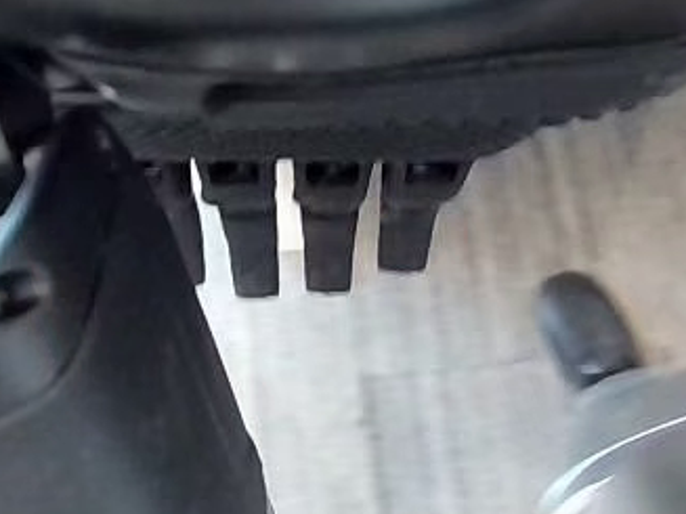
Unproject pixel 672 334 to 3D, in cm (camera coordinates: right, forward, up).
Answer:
(29.4, 60.1, -6.9)

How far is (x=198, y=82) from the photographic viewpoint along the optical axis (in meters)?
0.060

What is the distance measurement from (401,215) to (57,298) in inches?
3.94

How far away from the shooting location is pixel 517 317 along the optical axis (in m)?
0.571

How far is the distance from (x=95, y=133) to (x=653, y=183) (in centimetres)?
63.1

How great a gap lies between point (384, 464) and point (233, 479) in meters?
0.529

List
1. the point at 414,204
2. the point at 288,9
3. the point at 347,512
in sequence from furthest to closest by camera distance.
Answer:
the point at 347,512
the point at 414,204
the point at 288,9

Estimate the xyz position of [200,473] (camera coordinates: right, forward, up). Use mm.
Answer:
(-17, 74, -25)

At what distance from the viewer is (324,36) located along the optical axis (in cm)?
5.6

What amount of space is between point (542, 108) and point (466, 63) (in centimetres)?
1.4

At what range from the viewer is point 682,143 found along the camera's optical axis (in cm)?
60.9

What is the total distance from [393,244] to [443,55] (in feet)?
0.334

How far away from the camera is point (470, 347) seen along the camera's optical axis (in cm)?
57.7

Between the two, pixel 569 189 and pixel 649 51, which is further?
pixel 569 189

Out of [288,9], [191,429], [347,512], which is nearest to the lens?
[288,9]

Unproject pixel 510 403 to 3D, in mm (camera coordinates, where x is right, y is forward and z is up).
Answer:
(143, 567, -126)

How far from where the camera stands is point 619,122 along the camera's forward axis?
61.8 centimetres

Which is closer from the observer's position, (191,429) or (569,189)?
(191,429)

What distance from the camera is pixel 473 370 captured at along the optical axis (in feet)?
1.886

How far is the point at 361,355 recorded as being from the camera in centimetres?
59.6

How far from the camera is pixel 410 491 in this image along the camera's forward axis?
22.86 inches

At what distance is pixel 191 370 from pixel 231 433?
1.4 cm

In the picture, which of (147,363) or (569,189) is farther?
(569,189)
